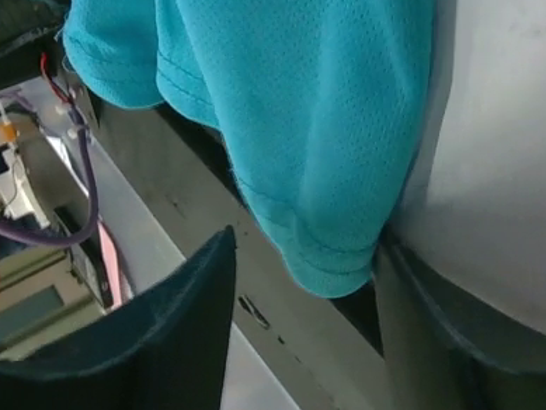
Between point (192, 186) and point (524, 40), the one that lies farther from the camera is point (192, 186).
The estimated depth of point (216, 403) from the camera is 12.0 centimetres.
Between point (184, 63) and point (309, 236), the one more in the foreground is point (309, 236).
Between point (178, 336) and point (468, 273), the one closer to the camera is point (178, 336).
The distance of point (192, 186) from point (184, 63) is about 11.3 centimetres.
Point (468, 273) lies at a distance from point (178, 336) of about 7.0 centimetres.
